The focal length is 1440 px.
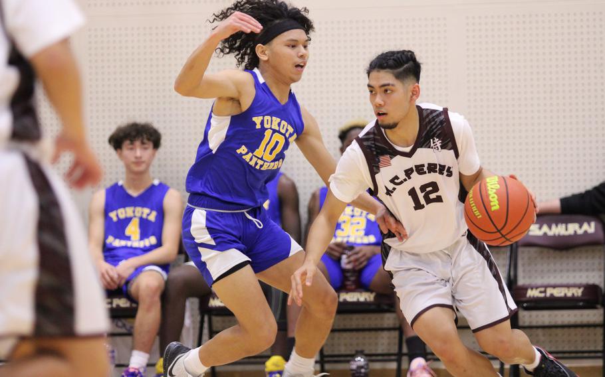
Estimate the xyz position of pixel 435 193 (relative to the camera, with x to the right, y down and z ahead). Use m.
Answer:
(0.73, 0.03, 7.91)

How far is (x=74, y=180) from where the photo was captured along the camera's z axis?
396 centimetres

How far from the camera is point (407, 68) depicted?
7.89 metres

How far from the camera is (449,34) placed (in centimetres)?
1313

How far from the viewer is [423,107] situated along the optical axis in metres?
8.04

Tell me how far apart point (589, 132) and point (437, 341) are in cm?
609

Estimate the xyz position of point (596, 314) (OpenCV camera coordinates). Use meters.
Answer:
(2.60, 1.12, 12.79)

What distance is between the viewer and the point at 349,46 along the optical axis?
43.6 feet

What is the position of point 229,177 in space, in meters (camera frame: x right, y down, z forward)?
(-0.41, -0.06, 8.10)

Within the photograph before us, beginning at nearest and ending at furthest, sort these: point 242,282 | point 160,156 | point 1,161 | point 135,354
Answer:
point 1,161, point 242,282, point 135,354, point 160,156

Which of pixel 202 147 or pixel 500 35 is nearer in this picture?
pixel 202 147

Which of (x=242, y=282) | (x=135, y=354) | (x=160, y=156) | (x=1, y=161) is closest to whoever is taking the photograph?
(x=1, y=161)

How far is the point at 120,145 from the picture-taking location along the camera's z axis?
12492 mm

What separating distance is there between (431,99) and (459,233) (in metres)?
5.32

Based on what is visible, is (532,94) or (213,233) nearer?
(213,233)

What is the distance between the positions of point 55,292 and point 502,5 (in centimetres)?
998

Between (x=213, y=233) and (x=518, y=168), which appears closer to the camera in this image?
(x=213, y=233)

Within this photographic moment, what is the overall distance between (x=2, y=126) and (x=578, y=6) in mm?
10060

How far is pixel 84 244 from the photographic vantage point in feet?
12.5

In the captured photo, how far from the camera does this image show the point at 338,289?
11664mm

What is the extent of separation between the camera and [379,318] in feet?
42.4

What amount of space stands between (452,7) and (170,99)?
2746 millimetres

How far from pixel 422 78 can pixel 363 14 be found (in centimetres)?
81
